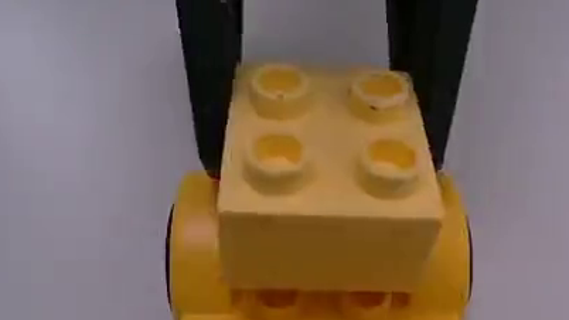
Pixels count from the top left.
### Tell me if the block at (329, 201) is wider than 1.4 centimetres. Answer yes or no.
yes

